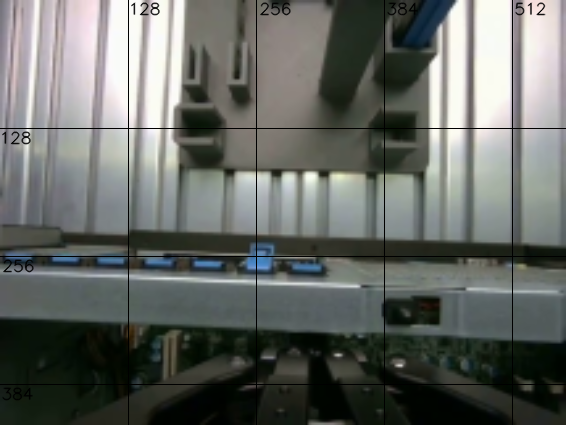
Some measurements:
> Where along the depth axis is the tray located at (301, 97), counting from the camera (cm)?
29.4
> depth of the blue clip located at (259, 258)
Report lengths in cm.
15.4
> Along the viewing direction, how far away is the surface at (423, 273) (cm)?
16.7
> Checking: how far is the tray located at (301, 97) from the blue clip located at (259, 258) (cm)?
18.5
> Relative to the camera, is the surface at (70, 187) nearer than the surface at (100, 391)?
No
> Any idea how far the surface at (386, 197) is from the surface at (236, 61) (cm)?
16.4
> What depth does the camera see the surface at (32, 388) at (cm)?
17.8
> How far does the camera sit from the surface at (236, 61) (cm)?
27.6
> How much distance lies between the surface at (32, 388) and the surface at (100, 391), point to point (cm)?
6.7
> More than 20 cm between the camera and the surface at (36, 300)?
No
